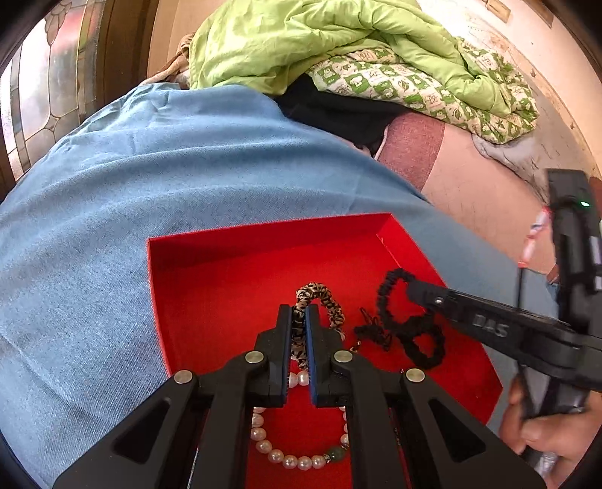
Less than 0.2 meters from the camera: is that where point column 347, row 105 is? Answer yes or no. No
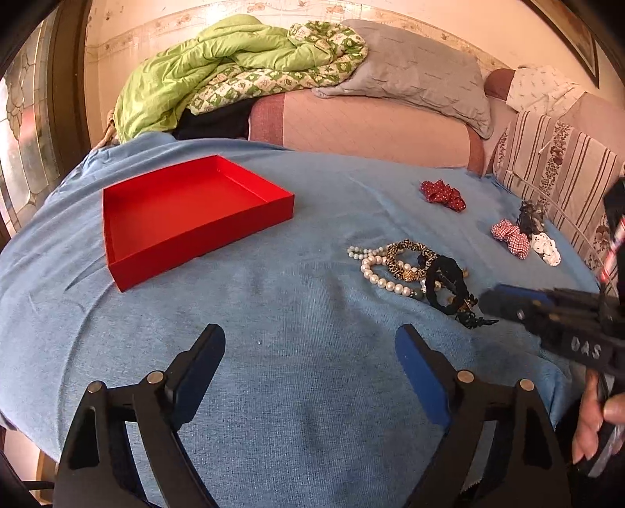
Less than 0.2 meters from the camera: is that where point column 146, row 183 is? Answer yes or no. No
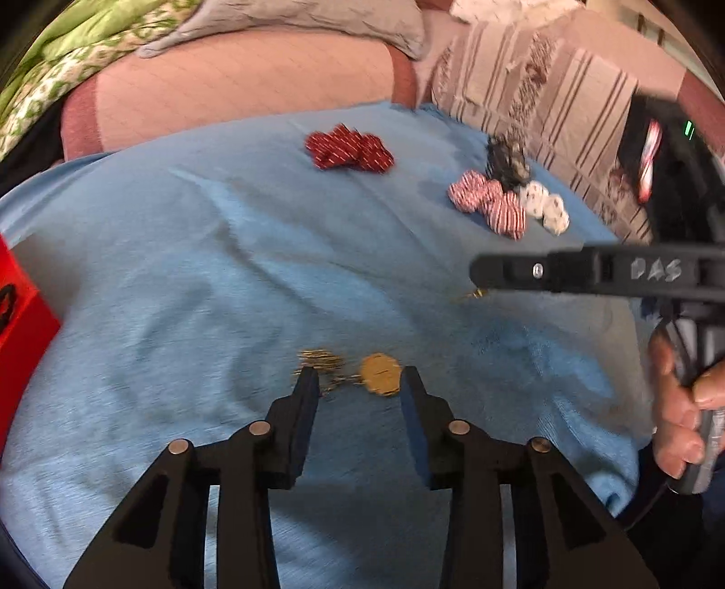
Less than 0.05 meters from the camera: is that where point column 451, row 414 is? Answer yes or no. No
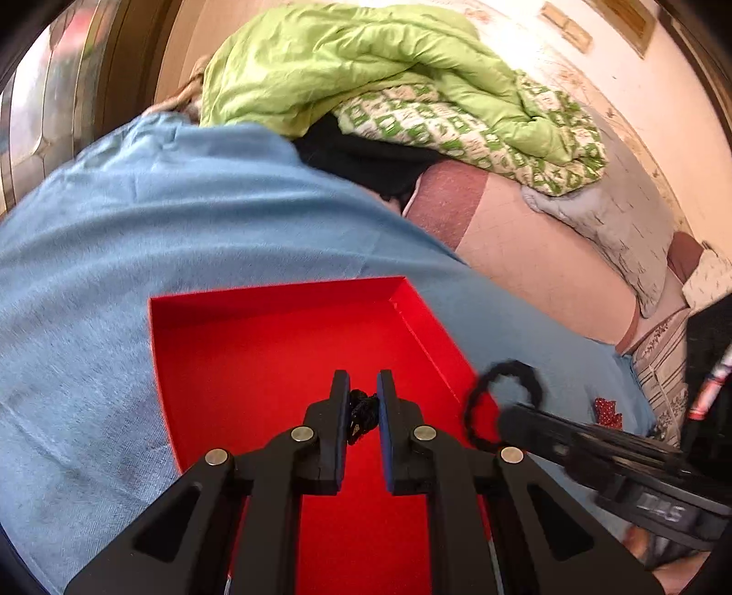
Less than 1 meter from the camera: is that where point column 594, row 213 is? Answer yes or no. Yes
